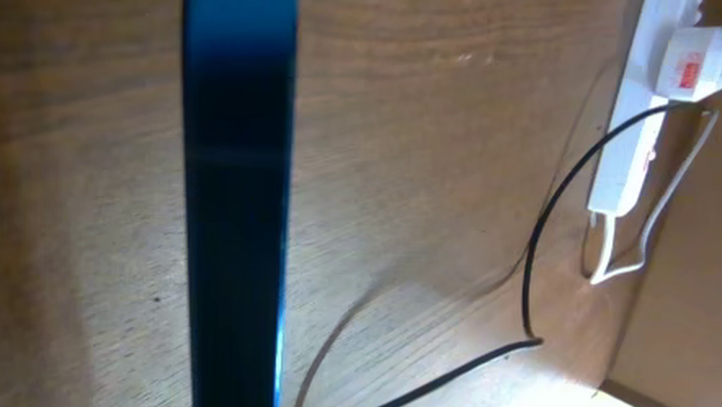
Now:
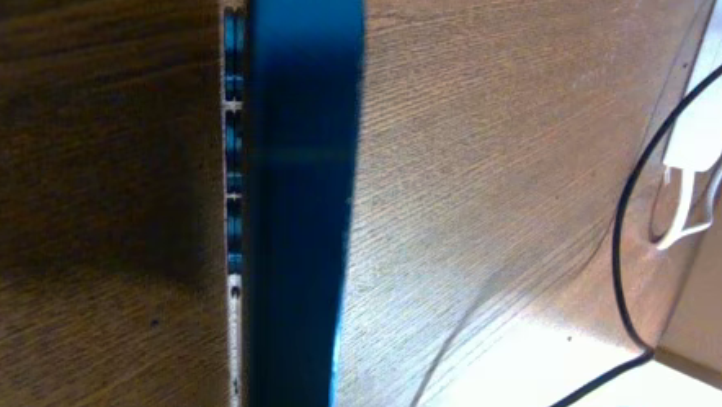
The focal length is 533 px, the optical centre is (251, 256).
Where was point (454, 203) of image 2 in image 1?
[389, 231]
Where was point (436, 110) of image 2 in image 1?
[371, 160]
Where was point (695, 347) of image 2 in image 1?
[639, 380]
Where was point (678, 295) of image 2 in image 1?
[622, 331]
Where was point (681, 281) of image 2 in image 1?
[624, 318]
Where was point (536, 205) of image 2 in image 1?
[463, 237]
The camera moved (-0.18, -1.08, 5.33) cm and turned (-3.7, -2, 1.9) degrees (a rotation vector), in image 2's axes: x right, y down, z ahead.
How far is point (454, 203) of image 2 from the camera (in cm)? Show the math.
In image 1: (389, 231)
Lens distortion: small
Corrected for the turn = (389, 231) rotated by (3.7, 2, -1.9) degrees = (408, 191)
Disparity in x = 408 - 454 = -46 px
Pixels from centre = 408 - 251 = 157 px
Depth = (focal length · move right - pixels from centre · move ahead) / disparity = (533 · (-0.18) - 157 · 5.33) / (-46) = (-95.94 - 836.81) / (-46) = -932.75 / (-46) = 20.3 cm
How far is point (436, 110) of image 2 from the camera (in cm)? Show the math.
In image 1: (371, 160)
Lens distortion: small
Corrected for the turn = (371, 160) rotated by (3.7, 2, -1.9) degrees = (389, 119)
Disparity in x = 389 - 436 = -47 px
Pixels from centre = 389 - 251 = 138 px
Depth = (focal length · move right - pixels from centre · move ahead) / disparity = (533 · (-0.18) - 138 · 5.33) / (-47) = (-95.94 - 735.54) / (-47) = -831.48 / (-47) = 17.7 cm
